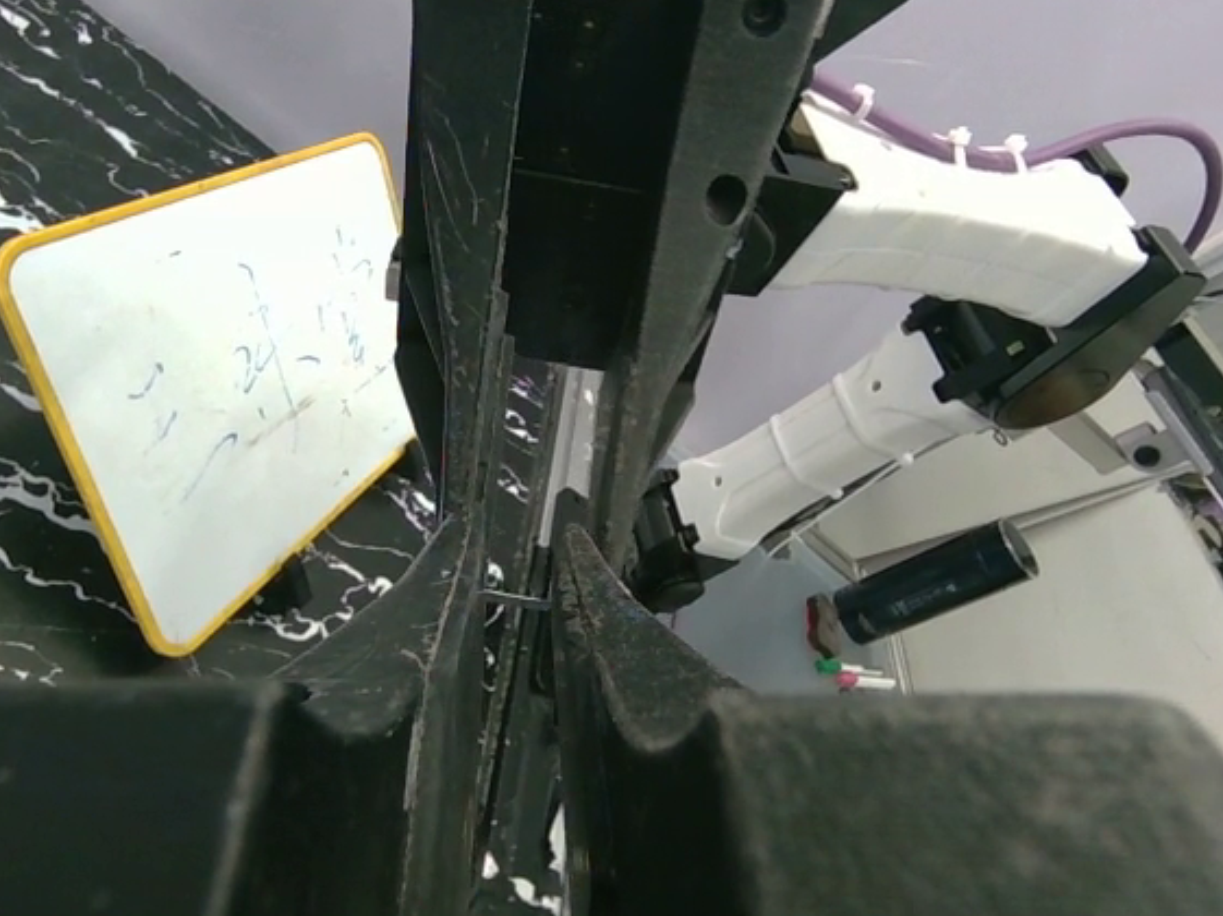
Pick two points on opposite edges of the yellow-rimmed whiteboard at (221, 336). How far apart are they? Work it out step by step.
Physical span ≈ 20.7 cm
Edge pixels: (177, 190), (288, 555)
Span in the image = √((288 − 177)² + (555 − 190)²) = 382 px
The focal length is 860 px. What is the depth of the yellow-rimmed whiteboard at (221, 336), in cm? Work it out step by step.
Depth = focal length × physical span / span in the image = 860 × 20.7 / 382 = 46.6 cm
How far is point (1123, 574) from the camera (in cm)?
228.5
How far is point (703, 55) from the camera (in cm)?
15.5
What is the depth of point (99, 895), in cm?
2.9
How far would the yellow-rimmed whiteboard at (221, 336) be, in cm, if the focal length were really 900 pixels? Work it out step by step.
Depth = focal length × physical span / span in the image = 900 × 20.7 / 382 = 48.8 cm
